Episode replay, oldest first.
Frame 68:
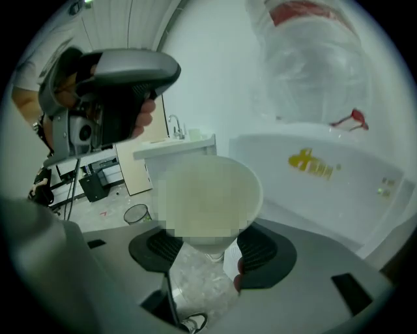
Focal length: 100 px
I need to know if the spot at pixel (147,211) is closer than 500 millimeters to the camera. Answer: no
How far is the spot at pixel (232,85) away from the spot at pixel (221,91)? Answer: Around 84 millimeters.
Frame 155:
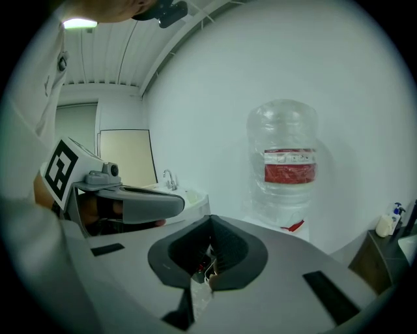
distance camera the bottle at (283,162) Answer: It's about 231 millimeters away.
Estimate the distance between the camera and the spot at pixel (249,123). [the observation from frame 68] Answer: That's 408 millimeters.
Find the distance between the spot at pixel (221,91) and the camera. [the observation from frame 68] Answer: I'd say 476 millimeters.
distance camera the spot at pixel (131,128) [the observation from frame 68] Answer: 109 millimeters, roughly.
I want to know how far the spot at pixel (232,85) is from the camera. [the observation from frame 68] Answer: That's 410 millimeters.
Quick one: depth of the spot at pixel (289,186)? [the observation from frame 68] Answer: 113 millimeters.
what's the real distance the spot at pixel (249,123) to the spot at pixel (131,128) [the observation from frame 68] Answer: Around 440 millimeters.
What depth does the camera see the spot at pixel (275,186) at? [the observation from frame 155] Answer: 255 millimeters from the camera.
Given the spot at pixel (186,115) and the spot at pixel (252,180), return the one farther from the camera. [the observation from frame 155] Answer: It's the spot at pixel (186,115).
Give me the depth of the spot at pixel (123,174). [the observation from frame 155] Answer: Estimated at 1246 millimeters.
